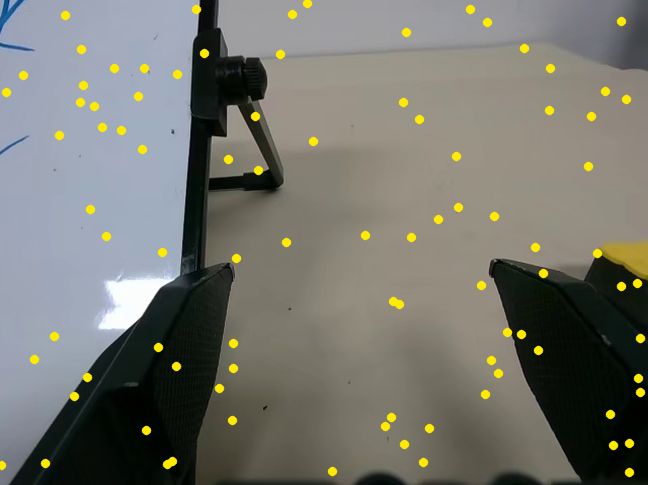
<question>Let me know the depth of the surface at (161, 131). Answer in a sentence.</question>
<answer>The surface at (161, 131) has a depth from the camera of 5.2 in.</answer>
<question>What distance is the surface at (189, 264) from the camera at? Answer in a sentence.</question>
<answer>By my estimate, the surface at (189, 264) is 4.5 in from the camera.</answer>
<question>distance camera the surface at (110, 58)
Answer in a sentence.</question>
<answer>Along the camera's viewing axis, the surface at (110, 58) is 5.5 in out.</answer>
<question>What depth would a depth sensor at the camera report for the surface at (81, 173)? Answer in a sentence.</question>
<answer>The distance between the lens and the surface at (81, 173) is 5.0 in.</answer>
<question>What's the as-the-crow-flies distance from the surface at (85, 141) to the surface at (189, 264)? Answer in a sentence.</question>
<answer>The vector from the surface at (85, 141) to the surface at (189, 264) has a length of 2.3 in.</answer>
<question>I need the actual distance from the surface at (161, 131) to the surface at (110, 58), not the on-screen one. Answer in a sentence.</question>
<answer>Measured in 3D, the distance from the surface at (161, 131) to the surface at (110, 58) is 1.5 in.</answer>
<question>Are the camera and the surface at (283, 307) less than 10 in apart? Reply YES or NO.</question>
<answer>YES</answer>
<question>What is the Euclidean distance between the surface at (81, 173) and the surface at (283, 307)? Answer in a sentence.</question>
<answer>The segment joining the surface at (81, 173) and the surface at (283, 307) has a length of 3.6 in.</answer>
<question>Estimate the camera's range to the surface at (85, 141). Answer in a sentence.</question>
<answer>The distance between the lens and the surface at (85, 141) is 5.1 in.</answer>
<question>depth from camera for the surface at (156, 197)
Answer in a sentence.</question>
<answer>By my estimate, the surface at (156, 197) is 4.9 in from the camera.</answer>
